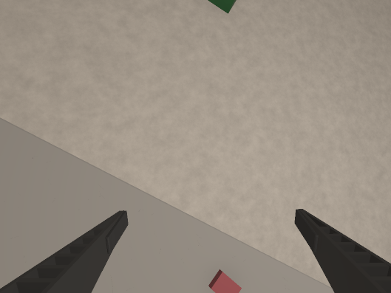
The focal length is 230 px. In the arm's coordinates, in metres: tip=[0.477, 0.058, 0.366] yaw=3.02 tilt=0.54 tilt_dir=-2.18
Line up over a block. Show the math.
Block: pixel (225, 287)
Where the gripper would land: (166, 208)
Gap right in the image ≈ 0.101 m
Gap up in the image ≈ -0.133 m
Image right, in the arm's axes = (cos(yaw), sin(yaw)) = (cos(3.02), sin(3.02)) = (-0.993, 0.121)
Image up, in the arm's axes = (-sin(yaw), cos(yaw)) = (-0.121, -0.993)
Move = gap right * image right + gap up * image up = 0.101 * (-0.993, 0.121) + (-0.133) * (-0.121, -0.993) = (-0.084, 0.144) m
New position = tip + move = (0.477, 0.058) + (-0.084, 0.144) = (0.393, 0.202) m
Distance to move = sqrt((-0.084)^2 + 0.144^2) = 0.167 m
Lined up to begin with (within 0.02 m)? 0.167 >= 0.02, so no
